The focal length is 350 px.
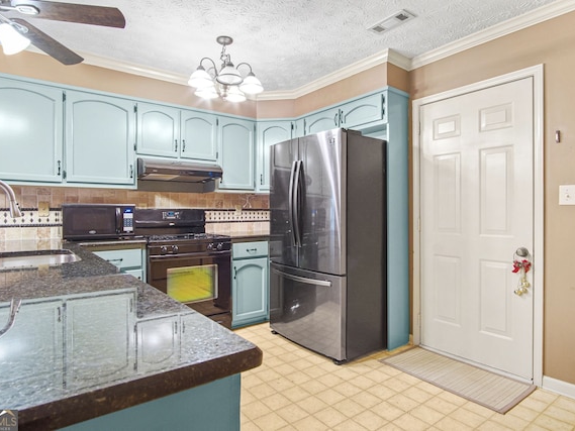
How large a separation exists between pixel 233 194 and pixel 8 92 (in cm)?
215

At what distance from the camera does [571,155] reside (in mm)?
2188

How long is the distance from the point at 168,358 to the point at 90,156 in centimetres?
283

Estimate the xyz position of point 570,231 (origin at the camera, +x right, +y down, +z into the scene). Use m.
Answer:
(1.73, 0.10, 2.20)

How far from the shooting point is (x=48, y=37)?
1550 millimetres

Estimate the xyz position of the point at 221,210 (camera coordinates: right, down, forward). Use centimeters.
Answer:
(-73, -6, 387)

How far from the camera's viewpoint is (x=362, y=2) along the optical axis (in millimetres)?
2189

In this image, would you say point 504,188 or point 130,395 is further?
point 504,188

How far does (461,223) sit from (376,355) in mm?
1231

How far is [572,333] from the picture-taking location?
2.19 meters

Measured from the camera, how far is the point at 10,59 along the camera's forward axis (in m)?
2.60

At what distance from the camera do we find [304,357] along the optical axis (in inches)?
109

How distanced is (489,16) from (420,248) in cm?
174

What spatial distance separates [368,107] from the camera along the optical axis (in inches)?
119

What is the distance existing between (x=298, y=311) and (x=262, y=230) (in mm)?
1381

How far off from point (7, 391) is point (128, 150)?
2.92m

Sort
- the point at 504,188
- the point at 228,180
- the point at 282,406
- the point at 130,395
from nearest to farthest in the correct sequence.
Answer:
the point at 130,395
the point at 282,406
the point at 504,188
the point at 228,180

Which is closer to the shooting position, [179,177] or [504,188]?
[504,188]

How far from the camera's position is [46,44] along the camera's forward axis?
1610 mm

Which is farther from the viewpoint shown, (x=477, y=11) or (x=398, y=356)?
(x=398, y=356)

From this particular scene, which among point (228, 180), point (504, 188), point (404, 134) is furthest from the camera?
point (228, 180)

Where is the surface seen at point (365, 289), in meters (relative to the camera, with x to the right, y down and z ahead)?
(0.61, 0.58, 2.78)

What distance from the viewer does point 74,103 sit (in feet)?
9.23
